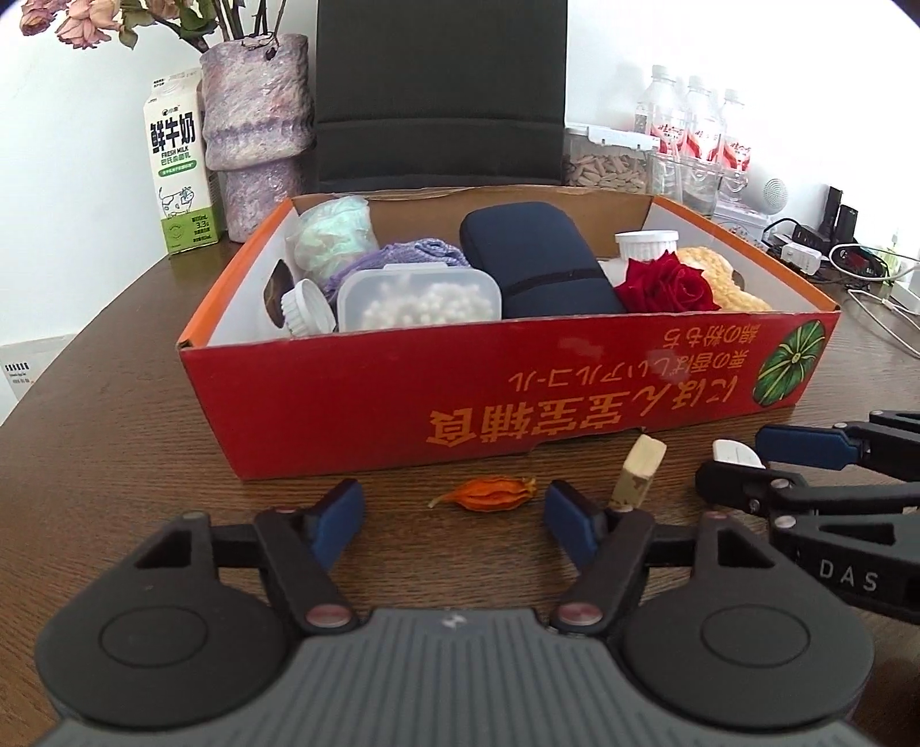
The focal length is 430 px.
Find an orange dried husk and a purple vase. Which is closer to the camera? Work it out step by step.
Orange dried husk: at (486, 495), depth: about 15.9 cm
Purple vase: at (256, 133), depth: about 35.8 cm
Depths: 15.9 < 35.8
Closer to the camera: orange dried husk
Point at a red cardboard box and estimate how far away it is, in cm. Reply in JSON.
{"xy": [402, 403], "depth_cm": 15.6}
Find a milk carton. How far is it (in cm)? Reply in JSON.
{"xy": [178, 167], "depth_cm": 38.6}
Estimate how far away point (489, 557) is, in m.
0.149
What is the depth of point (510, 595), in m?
0.137
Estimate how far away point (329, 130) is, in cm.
37.5
